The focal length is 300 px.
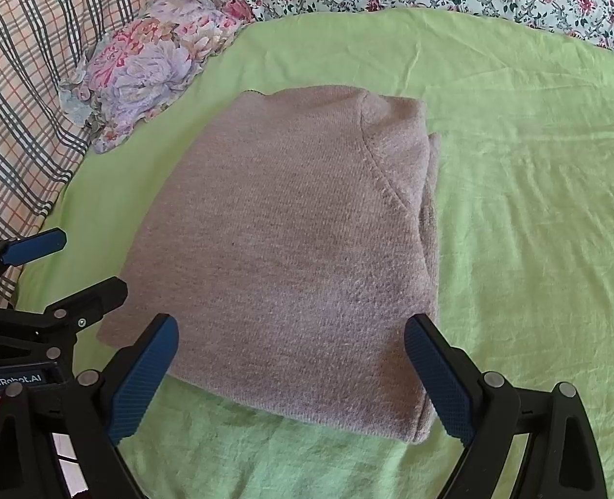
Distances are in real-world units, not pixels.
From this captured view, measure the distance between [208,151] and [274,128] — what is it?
0.196 ft

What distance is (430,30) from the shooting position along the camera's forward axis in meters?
0.334

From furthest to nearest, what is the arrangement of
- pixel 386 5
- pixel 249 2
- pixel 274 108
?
pixel 249 2 > pixel 386 5 > pixel 274 108

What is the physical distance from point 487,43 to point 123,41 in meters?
0.659

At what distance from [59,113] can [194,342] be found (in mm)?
563

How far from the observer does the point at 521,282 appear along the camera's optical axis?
17.5cm

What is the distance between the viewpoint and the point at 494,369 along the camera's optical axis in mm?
151

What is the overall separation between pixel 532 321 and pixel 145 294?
0.265 m

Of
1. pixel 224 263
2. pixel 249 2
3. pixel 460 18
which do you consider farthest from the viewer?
pixel 249 2

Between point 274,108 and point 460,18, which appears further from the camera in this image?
point 460,18

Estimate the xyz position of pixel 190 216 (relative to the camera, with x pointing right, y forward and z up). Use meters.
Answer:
(-0.083, 0.202, 0.023)

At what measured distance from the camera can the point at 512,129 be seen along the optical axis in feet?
0.838

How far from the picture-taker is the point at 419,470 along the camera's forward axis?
0.132 m

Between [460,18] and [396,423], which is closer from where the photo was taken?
[396,423]

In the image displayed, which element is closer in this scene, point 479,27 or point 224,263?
point 224,263

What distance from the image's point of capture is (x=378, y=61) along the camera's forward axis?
1.132 ft

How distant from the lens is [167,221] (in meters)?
0.205

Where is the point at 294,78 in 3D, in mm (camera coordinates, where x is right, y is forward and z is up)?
(-16, 379, 242)

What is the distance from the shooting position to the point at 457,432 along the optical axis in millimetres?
66

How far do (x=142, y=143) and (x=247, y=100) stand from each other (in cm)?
24.3

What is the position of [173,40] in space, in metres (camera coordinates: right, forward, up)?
(-0.262, 0.451, 0.417)

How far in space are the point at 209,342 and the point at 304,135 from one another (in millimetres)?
167

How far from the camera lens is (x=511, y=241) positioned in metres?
0.195
